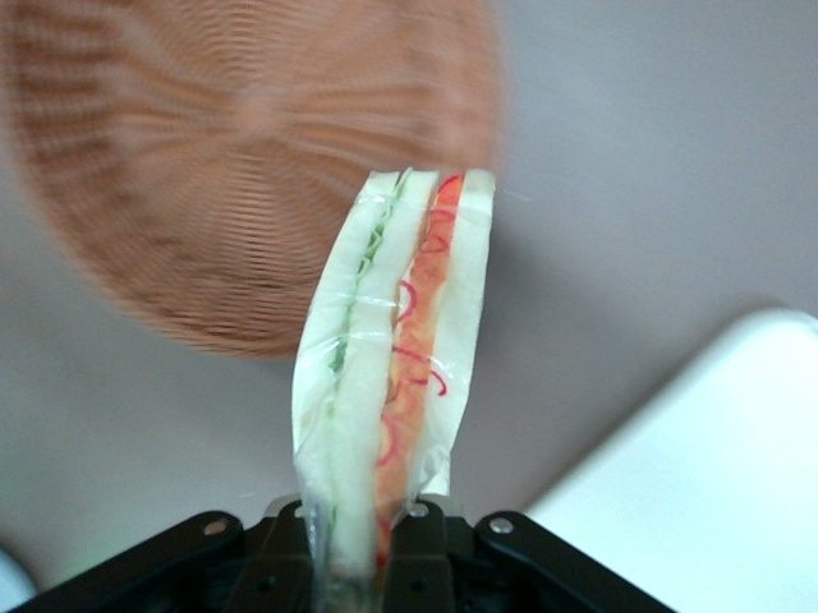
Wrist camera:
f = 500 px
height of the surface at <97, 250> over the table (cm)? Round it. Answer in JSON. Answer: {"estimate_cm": 5}
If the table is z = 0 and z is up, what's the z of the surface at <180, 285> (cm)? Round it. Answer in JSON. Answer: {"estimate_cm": 3}
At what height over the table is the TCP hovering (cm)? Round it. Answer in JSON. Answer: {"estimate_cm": 19}
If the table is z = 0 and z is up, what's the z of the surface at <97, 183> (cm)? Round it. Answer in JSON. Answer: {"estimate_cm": 3}
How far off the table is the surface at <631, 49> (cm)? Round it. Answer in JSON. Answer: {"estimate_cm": 0}
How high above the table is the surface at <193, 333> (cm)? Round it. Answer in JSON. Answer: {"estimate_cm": 5}
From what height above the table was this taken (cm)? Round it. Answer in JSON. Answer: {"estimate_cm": 32}
